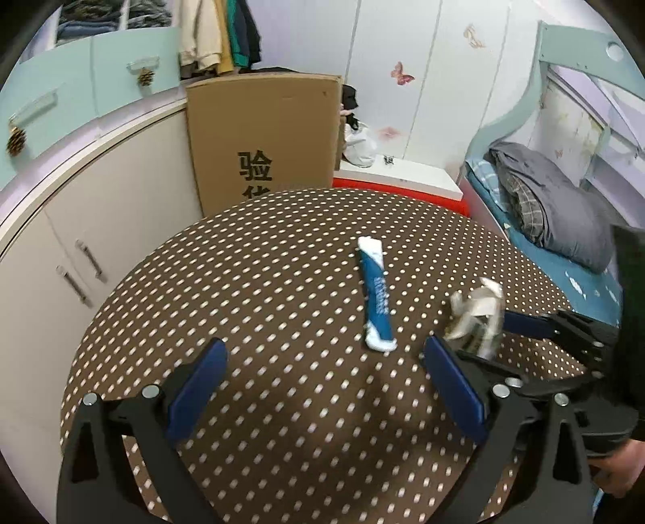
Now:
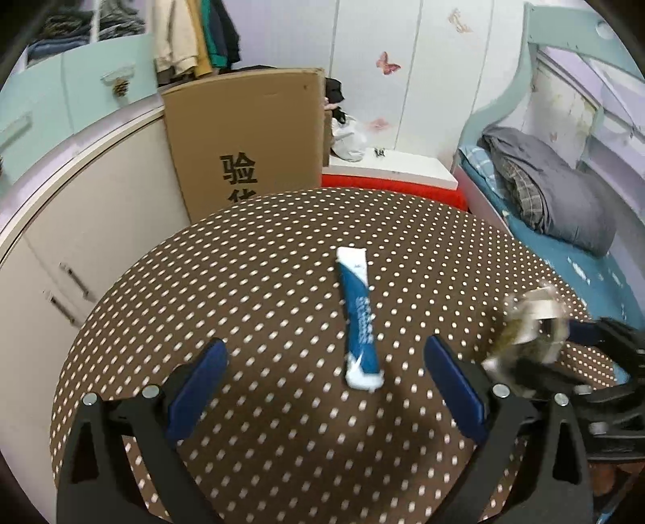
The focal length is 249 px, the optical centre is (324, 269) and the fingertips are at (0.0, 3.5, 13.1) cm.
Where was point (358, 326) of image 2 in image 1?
[376, 301]
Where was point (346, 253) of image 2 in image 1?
[365, 242]
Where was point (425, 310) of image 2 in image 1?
[426, 304]
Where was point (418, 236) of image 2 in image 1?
[423, 239]
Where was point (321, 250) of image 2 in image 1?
[329, 252]
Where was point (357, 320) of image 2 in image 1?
[375, 296]
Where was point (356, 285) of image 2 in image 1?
[374, 269]
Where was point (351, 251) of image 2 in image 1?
[369, 241]
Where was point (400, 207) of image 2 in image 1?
[410, 210]
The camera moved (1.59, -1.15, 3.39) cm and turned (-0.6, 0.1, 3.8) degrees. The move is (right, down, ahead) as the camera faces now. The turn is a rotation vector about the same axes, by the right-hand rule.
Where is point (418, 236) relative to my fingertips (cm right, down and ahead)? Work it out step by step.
Match in image 1: (423, 239)
Lens distortion: small
Corrected for the turn = (423, 239) rotated by (0.6, -0.1, -3.8) degrees = (420, 230)
Shift in y = 230 - 236 = -6 px, too small to triangulate
Estimated depth: about 23.7 cm
Right of the camera: about 9.5 cm
Down from the camera: about -3.4 cm
From the fingertips = (right, down, depth) - fingertips = (9.5, -3.4, 23.7) - (0.0, 3.5, 13.1) = (9.5, -6.9, 10.6) cm
Between the fingers? no
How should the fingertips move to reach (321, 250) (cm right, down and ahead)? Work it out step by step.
Match in image 1: (329, 252)
Lens distortion: small
Corrected for the turn = (329, 252) rotated by (0.6, -0.1, -3.8) degrees = (327, 249)
Shift in x = 327 - 321 = 6 px, too small to triangulate
Estimated depth: about 21.4 cm
Right of the camera = (x - centre x) * depth / focal length = (321 - 324) * 21.4 / 249 = -0.3 cm
Down from the camera = (y - centre y) * depth / focal length = (250 - 269) * 21.4 / 249 = -1.6 cm
From the fingertips = (right, down, depth) - fingertips = (-0.3, -1.6, 21.4) - (0.0, 3.5, 13.1) = (-0.3, -5.1, 8.3) cm
Between the fingers? no
